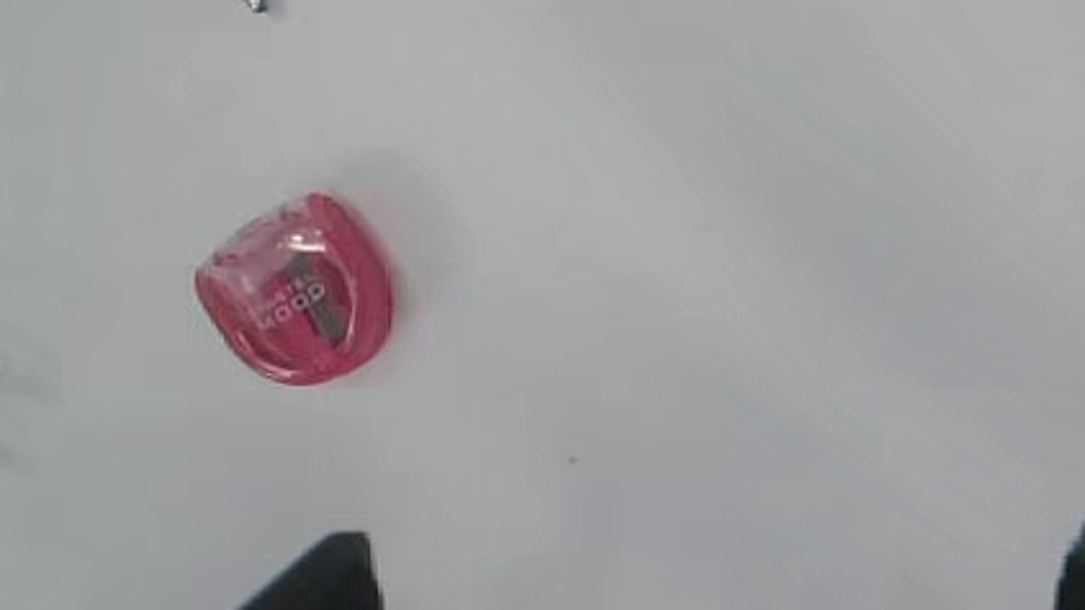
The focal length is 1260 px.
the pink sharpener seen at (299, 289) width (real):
39 millimetres
